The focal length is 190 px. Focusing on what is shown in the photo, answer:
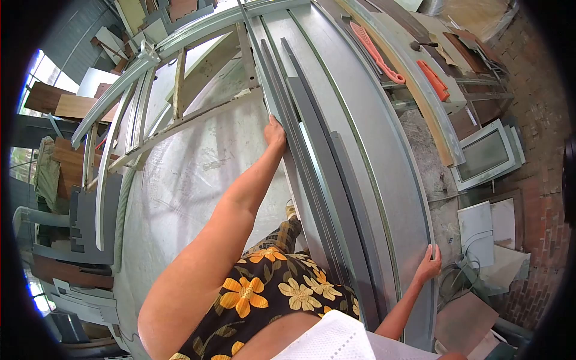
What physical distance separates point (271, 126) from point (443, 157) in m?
0.56

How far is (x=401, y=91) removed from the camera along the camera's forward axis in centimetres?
81.1

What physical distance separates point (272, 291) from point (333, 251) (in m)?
0.28

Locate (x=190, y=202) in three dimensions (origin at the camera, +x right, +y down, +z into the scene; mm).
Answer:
(-826, 169, 1308)

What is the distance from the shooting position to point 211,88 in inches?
55.91

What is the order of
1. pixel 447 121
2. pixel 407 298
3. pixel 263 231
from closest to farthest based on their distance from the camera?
1. pixel 407 298
2. pixel 447 121
3. pixel 263 231

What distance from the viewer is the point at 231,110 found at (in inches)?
54.98

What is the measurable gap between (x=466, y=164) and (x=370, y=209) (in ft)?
5.09

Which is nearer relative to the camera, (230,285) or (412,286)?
(230,285)

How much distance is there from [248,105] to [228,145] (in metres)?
0.37

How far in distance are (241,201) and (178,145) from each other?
1431mm

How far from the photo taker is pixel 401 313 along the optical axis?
0.34 metres

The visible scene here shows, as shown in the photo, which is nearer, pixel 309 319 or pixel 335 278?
pixel 309 319

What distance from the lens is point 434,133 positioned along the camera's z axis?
0.47 metres

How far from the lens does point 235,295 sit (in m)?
0.17

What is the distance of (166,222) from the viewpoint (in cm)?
128.3

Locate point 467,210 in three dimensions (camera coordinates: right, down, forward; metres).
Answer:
(1.471, 0.251, 1.036)

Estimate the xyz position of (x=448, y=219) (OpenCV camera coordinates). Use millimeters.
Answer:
(1272, 319, 1114)

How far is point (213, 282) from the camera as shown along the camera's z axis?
0.17 m

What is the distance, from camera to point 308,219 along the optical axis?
0.48 metres

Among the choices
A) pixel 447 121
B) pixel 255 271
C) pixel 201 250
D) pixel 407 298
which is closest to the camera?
pixel 201 250

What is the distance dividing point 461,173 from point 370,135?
1.39 meters
